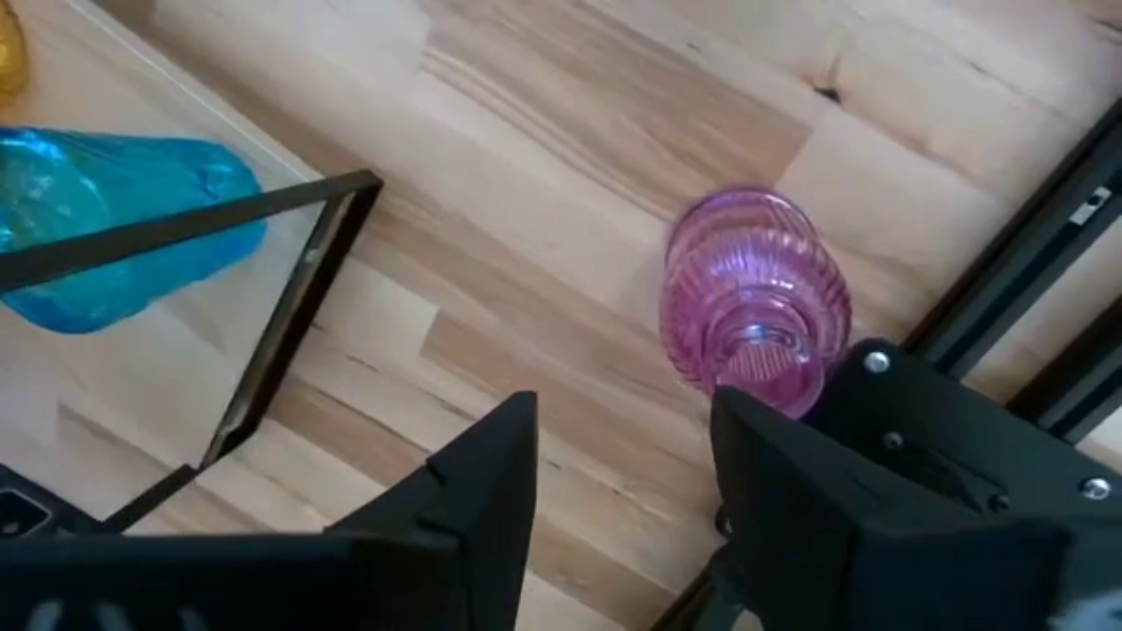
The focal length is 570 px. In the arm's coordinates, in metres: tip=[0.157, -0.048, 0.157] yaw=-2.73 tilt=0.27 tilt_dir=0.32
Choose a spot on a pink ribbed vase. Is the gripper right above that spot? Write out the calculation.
Pink ribbed vase: pixel (754, 316)
Where the gripper would land: (672, 296)
Gap right in the picture ~ 0.025 m
Gap up in the picture ~ 0.001 m
Picture right, in the arm's axes = (cos(yaw), sin(yaw)) = (cos(-2.73), sin(-2.73)) = (-0.916, -0.400)
Picture up, in the arm's axes = (-sin(yaw), cos(yaw)) = (0.400, -0.916)
Move = gap right * picture right + gap up * picture up = 0.025 * (-0.916, -0.400) + 0.001 * (0.400, -0.916) = (-0.023, -0.011) m
Target = tip + move = (0.157, -0.048) + (-0.023, -0.011) = (0.134, -0.059) m
Length of the move = sqrt((-0.023)**2 + (-0.011)**2) = 0.025 m
Lined up (within 0.02 m)? 0.025 >= 0.02, so no
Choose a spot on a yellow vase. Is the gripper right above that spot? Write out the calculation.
Yellow vase: pixel (13, 46)
Where the gripper would land: (672, 296)
Gap right in the picture ~ -0.291 m
Gap up in the picture ~ 0.083 m
Picture right, in the arm's axes = (cos(yaw), sin(yaw)) = (cos(-2.73), sin(-2.73)) = (-0.916, -0.400)
Picture up, in the arm's axes = (-sin(yaw), cos(yaw)) = (0.400, -0.916)
Move = gap right * picture right + gap up * picture up = -0.291 * (-0.916, -0.400) + 0.083 * (0.400, -0.916) = (0.300, 0.040) m
Target = tip + move = (0.157, -0.048) + (0.300, 0.040) = (0.457, -0.008) m
Length of the move = sqrt(0.300**2 + 0.040**2) = 0.303 m
Lined up (within 0.02 m)? 0.303 >= 0.02, so no
